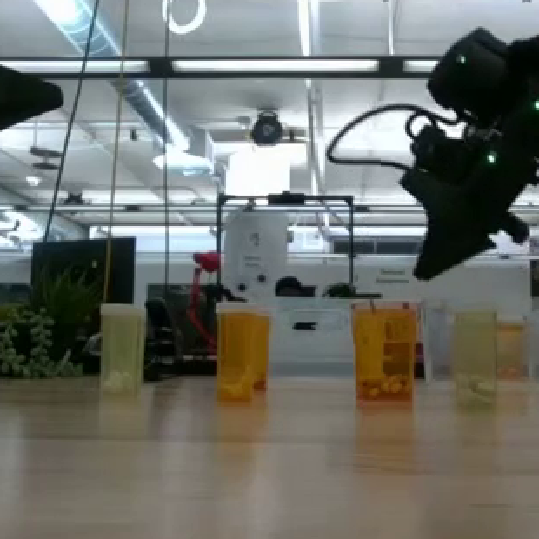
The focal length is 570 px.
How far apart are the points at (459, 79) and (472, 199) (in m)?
0.111
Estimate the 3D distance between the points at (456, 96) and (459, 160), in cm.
6.2
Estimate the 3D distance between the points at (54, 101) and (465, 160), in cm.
35.2
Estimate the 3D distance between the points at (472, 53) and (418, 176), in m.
0.137
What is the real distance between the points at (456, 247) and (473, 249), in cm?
3.2
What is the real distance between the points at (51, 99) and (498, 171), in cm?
37.1
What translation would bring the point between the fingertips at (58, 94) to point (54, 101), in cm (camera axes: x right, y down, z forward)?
-0.3, 0.5, 0.2
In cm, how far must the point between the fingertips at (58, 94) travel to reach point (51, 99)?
0.9
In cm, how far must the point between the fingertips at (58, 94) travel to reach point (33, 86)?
1.9
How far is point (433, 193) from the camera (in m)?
0.470
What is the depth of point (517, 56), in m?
0.505
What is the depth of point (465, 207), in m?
0.482
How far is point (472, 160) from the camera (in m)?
0.526
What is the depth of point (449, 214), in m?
0.472
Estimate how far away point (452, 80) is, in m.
0.527
